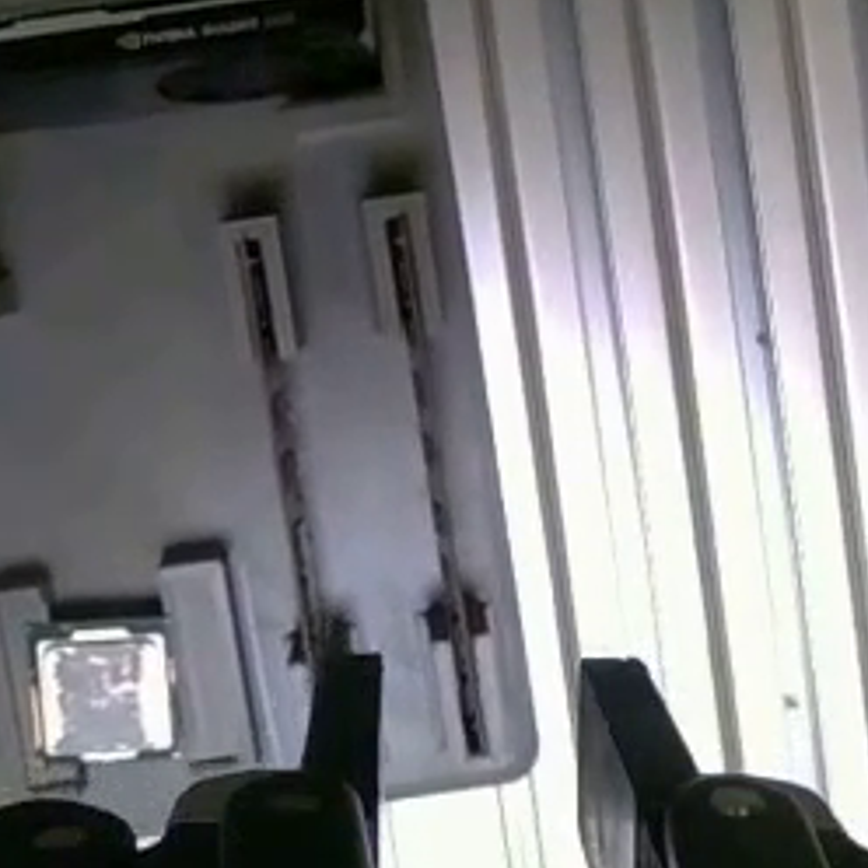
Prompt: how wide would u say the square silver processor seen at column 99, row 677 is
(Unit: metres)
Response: Around 0.035 metres

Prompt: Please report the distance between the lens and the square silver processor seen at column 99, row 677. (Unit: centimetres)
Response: Around 35.1 centimetres

